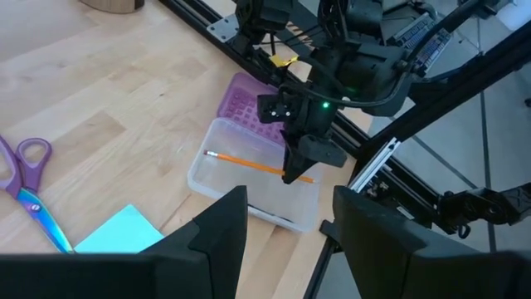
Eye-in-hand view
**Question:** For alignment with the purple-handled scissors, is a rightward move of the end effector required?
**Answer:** No.

